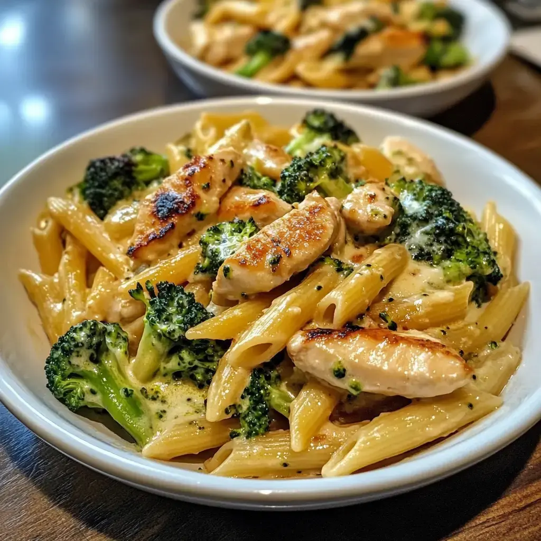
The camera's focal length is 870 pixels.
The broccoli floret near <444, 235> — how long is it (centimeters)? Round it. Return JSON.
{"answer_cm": 5}
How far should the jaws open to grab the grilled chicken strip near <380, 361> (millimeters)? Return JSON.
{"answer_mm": 19}
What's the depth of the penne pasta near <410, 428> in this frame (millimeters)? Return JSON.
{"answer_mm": 259}
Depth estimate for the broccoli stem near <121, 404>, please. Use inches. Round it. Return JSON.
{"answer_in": 11}
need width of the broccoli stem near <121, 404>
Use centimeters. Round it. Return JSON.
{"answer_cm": 1}
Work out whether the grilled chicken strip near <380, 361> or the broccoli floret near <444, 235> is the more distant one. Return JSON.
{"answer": "broccoli floret"}
